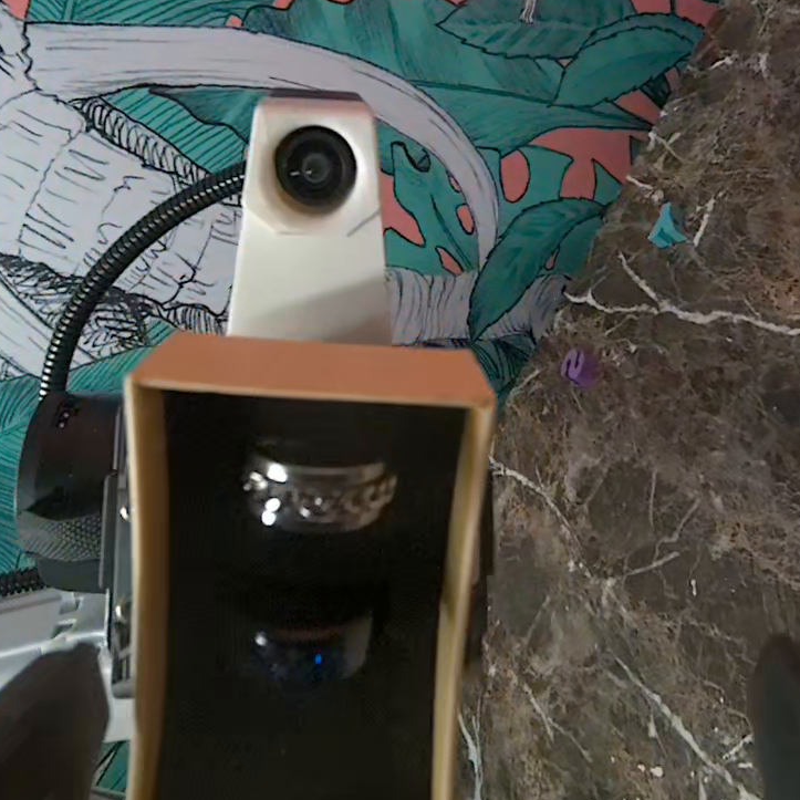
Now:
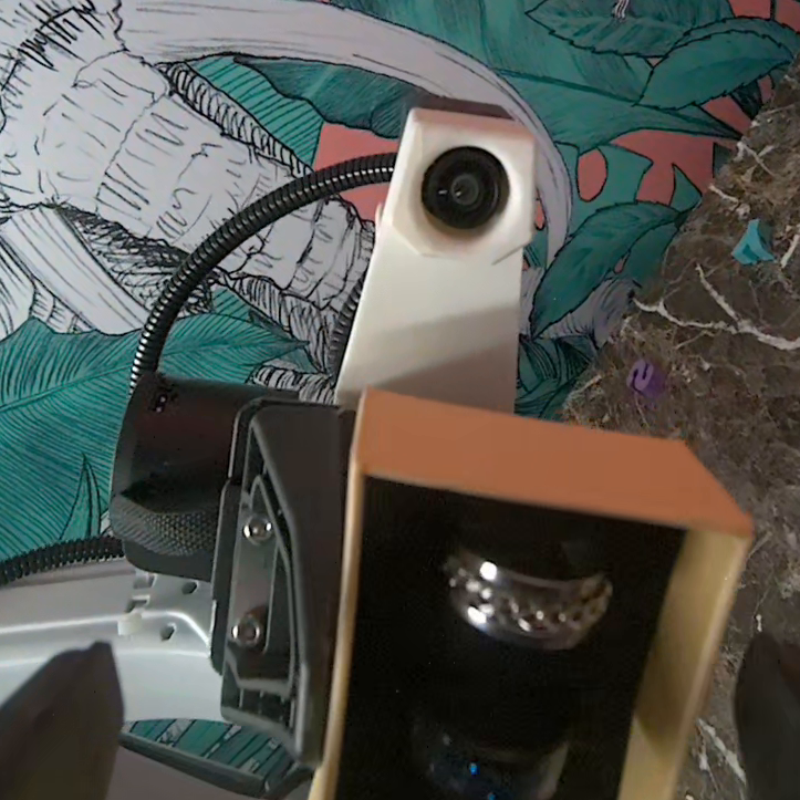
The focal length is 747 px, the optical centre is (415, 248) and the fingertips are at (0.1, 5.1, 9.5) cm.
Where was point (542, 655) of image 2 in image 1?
[339, 546]
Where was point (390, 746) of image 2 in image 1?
[209, 661]
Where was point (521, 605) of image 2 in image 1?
[302, 494]
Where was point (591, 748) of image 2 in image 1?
[403, 636]
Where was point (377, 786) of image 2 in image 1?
[211, 704]
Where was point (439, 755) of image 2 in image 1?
[255, 655]
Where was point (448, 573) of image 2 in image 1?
[244, 481]
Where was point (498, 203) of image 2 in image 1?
[348, 177]
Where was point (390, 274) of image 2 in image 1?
[255, 257]
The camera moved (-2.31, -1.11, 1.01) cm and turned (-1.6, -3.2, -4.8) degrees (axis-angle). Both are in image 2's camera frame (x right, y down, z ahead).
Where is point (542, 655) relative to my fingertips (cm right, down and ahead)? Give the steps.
In image 1: (339, 546)
Lens distortion: small
With the camera's turn undone = (339, 546) rotated by (1.6, 3.2, 4.8) degrees = (358, 515)
Parallax in x = 358 - 542 = -184 px
Pixels from centre = 358 - 415 = -57 px
Depth = (focal length × move right - pixels from centre × move ahead) / parallax = (747 × (-2.31) - (-57) × 1.01) / (-184) = (-1725.57 - (-57.57)) / (-184) = -1668 / (-184) = 9.1 cm
Right of the camera ≈ 1.5 cm
Down from the camera ≈ 4.6 cm
From the fingertips = (right, down, depth) - fingertips = (1.5, 4.6, 9.1) - (0.1, 5.1, 9.5) = (1.4, -0.5, -0.4) cm
Is that point where the fingertips would close? yes
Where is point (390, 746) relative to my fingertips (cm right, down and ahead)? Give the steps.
In image 1: (209, 661)
Lens distortion: small
With the camera's turn undone = (209, 661) rotated by (1.6, 3.2, 4.8) degrees = (224, 612)
Parallax in x = 224 - 390 = -166 px
Pixels from centre = 224 - 415 = -191 px
Depth = (focal length × move right - pixels from centre × move ahead) / parallax = (747 × (-2.31) - (-191) × 1.01) / (-166) = (-1725.57 - (-192.91)) / (-166) = -1532.66 / (-166) = 9.2 cm
Right of the camera ≈ -0.3 cm
Down from the camera ≈ 5.8 cm
From the fingertips = (right, down, depth) - fingertips = (-0.3, 5.8, 9.2) - (0.1, 5.1, 9.5) = (-0.4, 0.7, -0.3) cm
Is that point where the fingertips would close? yes
